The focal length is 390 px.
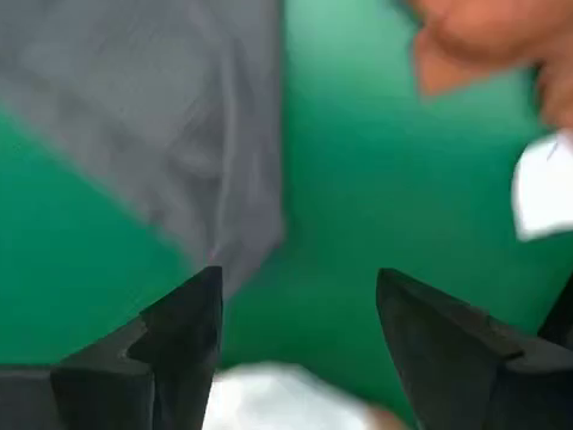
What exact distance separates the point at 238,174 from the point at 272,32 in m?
0.071

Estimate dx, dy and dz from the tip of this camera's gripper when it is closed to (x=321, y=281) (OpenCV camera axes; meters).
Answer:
(0.016, 0.020, 0.121)

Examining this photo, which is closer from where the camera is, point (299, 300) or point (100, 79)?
point (100, 79)

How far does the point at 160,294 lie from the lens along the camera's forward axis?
0.241m

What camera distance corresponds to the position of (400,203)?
212mm

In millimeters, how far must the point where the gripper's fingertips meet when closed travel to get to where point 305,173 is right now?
110

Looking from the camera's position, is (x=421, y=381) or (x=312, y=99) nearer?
(x=421, y=381)

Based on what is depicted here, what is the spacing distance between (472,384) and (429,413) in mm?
19

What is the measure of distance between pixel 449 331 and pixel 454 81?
15.3cm

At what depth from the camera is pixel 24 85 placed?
0.202 m

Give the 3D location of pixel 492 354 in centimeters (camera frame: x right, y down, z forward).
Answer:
(3.3, 2.2, 6.4)

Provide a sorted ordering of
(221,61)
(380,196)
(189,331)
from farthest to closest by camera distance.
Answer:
(380,196), (221,61), (189,331)

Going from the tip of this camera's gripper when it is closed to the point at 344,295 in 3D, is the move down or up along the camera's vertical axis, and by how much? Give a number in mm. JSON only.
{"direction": "down", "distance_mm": 29}

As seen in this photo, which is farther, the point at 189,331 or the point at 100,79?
the point at 100,79

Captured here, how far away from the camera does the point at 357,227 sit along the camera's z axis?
0.219 metres

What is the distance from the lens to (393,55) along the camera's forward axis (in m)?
0.190

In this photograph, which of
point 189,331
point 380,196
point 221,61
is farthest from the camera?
point 380,196

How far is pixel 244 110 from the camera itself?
0.187 meters

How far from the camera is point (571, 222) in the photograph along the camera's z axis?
20.6cm

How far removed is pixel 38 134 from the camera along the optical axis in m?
0.213

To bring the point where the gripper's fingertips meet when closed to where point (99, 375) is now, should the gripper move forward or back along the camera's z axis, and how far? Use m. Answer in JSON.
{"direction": "back", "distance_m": 0.068}

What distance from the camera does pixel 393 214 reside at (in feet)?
0.703

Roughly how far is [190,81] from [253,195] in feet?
0.220

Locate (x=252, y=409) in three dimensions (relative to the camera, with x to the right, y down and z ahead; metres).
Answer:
(-0.022, 0.122, 0.241)

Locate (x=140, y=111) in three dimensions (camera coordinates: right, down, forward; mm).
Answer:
(-78, -55, 204)

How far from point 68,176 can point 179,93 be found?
0.085 metres
